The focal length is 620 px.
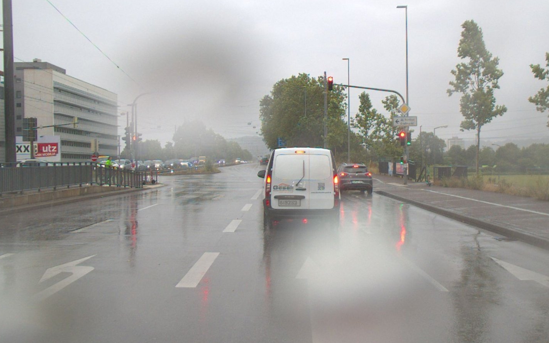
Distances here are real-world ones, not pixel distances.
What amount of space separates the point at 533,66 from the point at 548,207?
673 cm

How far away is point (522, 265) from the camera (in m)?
9.09

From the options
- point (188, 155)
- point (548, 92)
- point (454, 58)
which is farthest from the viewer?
point (188, 155)

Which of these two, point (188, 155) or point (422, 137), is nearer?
point (422, 137)

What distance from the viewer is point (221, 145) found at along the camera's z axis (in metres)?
13.8

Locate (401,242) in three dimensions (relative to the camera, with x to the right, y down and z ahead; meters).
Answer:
(8.11, 4.28, 39.32)

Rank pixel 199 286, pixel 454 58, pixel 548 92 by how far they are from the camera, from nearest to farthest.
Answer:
pixel 199 286 < pixel 548 92 < pixel 454 58

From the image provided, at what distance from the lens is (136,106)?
3618 cm

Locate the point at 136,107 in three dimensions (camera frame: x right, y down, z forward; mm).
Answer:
(-7873, -3467, 36230)

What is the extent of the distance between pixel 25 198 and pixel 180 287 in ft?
45.1

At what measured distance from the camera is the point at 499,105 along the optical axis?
1249 inches

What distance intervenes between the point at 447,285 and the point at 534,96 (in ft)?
52.5

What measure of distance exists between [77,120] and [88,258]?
204ft

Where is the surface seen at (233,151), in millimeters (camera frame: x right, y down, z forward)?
(-882, -405, 13651)

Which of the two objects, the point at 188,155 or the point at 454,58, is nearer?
the point at 454,58

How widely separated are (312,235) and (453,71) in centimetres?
2195

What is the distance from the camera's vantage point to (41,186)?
21.5 metres

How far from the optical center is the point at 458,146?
3860cm

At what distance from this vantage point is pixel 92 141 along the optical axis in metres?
63.2

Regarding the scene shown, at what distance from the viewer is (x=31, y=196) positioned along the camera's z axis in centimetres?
2028

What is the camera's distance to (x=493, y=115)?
31.5 meters

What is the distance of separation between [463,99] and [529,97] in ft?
38.1

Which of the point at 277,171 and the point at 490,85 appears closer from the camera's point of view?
the point at 277,171
